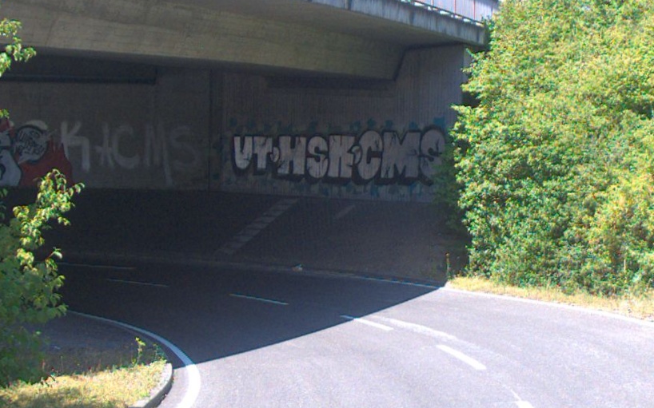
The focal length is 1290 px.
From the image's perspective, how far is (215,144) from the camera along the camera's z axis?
4571 cm

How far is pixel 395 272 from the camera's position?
32.8 m

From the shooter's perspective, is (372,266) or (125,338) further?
(372,266)

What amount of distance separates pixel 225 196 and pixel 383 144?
6218 mm

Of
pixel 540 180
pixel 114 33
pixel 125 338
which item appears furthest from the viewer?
pixel 540 180

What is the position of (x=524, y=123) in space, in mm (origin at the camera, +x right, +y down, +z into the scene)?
(4549, -1775, 29535)

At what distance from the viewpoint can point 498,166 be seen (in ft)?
95.8

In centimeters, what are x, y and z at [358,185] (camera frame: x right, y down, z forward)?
(102, -54, 4094)

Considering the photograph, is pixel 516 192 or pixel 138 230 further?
pixel 138 230

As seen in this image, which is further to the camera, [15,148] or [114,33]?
[15,148]

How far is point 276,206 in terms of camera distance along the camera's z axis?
136ft

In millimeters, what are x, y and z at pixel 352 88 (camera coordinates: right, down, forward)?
(850, -3613, 42460)

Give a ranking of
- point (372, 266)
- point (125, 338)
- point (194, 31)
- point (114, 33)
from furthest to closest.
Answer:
point (372, 266)
point (194, 31)
point (114, 33)
point (125, 338)

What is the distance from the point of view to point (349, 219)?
38228 millimetres

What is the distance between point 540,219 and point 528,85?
4524 millimetres

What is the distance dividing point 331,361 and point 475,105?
21.5 m

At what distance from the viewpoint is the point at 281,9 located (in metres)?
26.5

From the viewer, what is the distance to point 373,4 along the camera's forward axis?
28.7 m

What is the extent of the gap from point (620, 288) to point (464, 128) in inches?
307

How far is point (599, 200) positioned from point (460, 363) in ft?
37.1

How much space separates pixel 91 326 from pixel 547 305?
343 inches

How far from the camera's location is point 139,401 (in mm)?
12810

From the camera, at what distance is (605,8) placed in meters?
42.0
